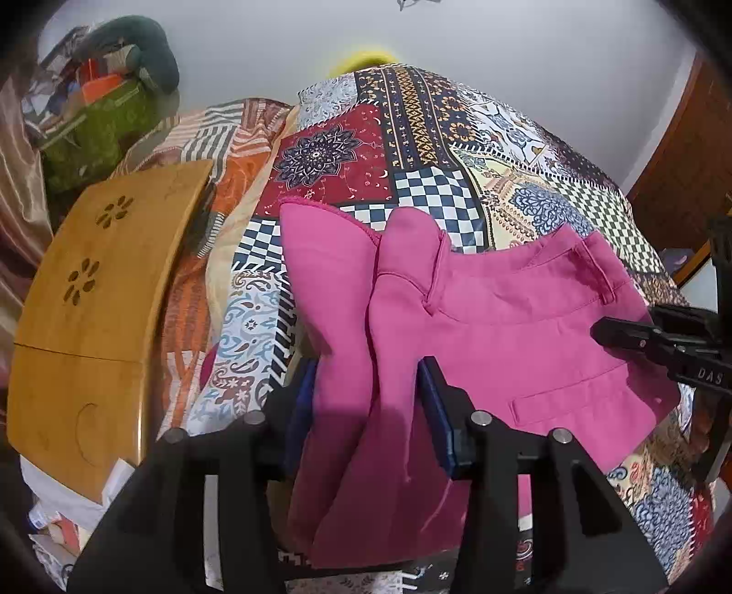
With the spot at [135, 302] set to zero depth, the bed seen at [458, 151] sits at 94 mm.
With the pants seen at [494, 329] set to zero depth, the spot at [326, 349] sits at -43 mm.
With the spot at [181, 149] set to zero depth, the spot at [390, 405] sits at -337 mm.
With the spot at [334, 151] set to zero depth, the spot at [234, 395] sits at -186 mm.
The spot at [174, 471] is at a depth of 50 mm.
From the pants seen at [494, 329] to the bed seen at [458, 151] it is 286 mm.
